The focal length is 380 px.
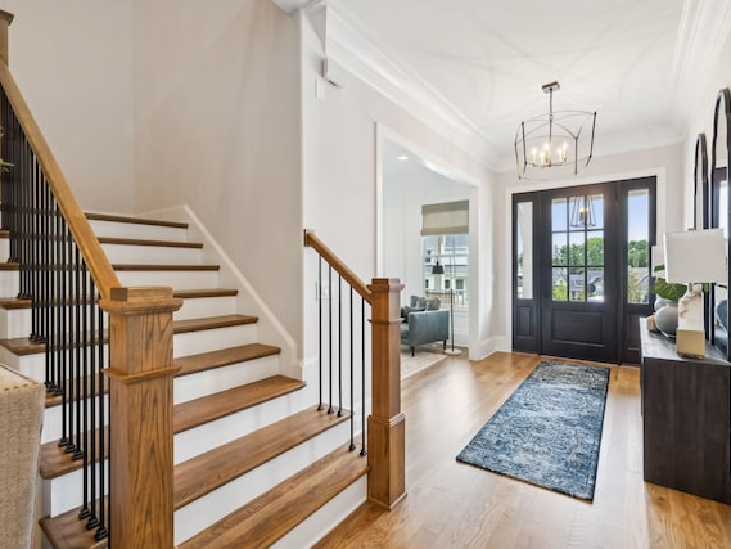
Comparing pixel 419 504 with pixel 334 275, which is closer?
pixel 419 504

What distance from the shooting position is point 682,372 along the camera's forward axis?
7.10ft

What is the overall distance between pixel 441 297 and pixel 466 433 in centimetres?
395

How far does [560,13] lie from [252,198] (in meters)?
2.38

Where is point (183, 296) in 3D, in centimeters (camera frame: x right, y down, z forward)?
(-117, 14, 246)

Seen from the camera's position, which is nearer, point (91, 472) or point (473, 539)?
point (91, 472)

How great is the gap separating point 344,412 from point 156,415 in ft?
4.57

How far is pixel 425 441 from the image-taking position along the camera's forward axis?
2802 mm

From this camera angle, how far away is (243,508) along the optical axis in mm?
1683

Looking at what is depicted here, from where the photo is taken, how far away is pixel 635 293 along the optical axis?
4.72 meters

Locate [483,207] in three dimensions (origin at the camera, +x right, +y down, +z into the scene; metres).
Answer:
(1.63, -0.92, 5.26)

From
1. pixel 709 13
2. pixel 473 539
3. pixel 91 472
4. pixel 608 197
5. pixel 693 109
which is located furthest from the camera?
pixel 608 197

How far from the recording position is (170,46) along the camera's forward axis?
11.5ft

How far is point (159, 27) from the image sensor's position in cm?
364

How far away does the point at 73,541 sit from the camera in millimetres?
1216

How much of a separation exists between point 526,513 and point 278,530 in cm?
128

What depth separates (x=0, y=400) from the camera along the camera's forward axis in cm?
86

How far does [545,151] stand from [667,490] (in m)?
2.73

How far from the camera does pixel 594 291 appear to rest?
4.99m

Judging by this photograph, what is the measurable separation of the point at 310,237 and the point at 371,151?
104 centimetres

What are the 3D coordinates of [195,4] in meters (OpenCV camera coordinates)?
(-1.39, -2.21, 3.14)

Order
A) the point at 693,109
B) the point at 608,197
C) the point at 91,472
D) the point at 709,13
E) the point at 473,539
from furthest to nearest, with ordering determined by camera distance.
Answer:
1. the point at 608,197
2. the point at 693,109
3. the point at 709,13
4. the point at 473,539
5. the point at 91,472

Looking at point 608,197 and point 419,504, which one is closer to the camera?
point 419,504
